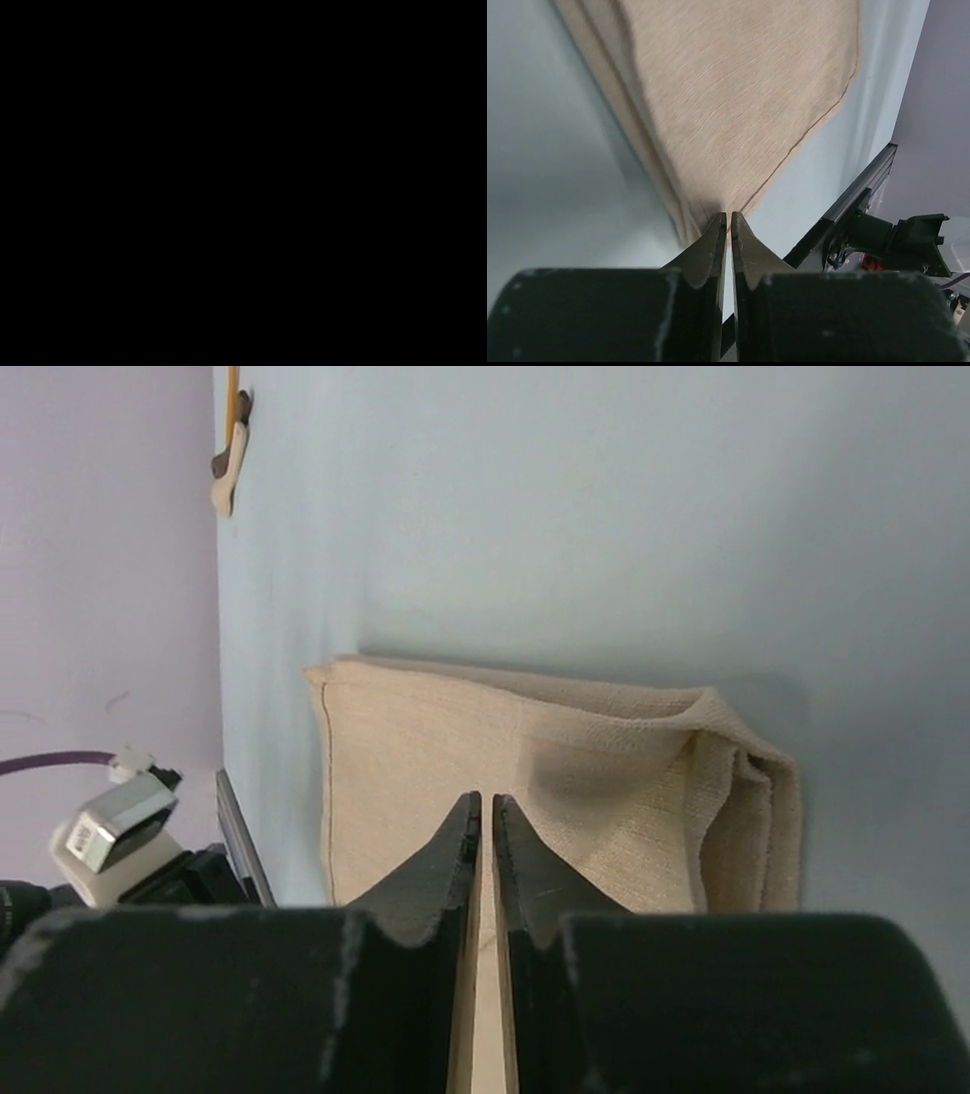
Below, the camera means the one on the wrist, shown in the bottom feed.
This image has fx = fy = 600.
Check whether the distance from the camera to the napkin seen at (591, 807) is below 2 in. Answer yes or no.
No.
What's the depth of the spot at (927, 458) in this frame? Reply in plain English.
From where the picture was taken, the spot at (927, 458) is about 9.6 cm away.
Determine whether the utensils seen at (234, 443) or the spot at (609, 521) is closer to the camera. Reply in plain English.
Comparing the utensils seen at (234, 443) with the spot at (609, 521), the nearer to the camera is the spot at (609, 521).
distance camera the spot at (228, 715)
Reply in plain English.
The distance between the lens and the spot at (228, 715) is 72.1 cm.
